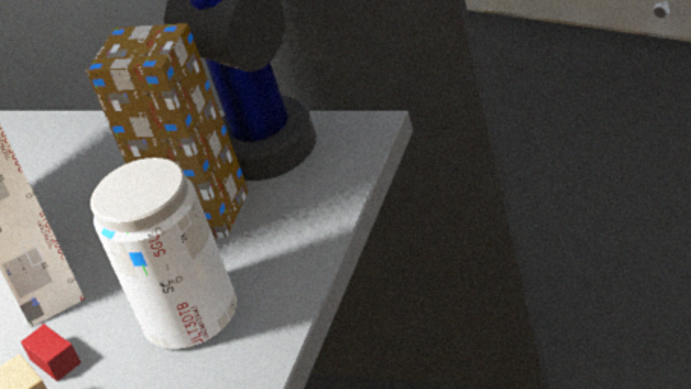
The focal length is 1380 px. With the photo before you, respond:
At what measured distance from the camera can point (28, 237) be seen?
1234 millimetres

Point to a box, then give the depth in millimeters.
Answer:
[169, 113], 1226 millimeters

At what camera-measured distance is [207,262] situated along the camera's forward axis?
1174 mm

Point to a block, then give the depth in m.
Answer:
(50,351), 1.212 m

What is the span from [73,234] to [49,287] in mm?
116

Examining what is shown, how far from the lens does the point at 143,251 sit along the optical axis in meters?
1.134

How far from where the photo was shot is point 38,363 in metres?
1.230

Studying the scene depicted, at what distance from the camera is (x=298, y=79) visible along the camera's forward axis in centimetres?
167.6

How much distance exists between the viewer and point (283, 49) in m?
1.651

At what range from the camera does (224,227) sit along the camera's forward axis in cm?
130.8

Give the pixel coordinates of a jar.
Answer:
(164,253)

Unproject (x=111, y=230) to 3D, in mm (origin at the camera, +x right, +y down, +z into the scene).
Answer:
(-191, 29, 1133)

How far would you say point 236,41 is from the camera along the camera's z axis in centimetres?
126.9

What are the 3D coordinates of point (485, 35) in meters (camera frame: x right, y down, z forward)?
(0.267, -0.303, 2.630)
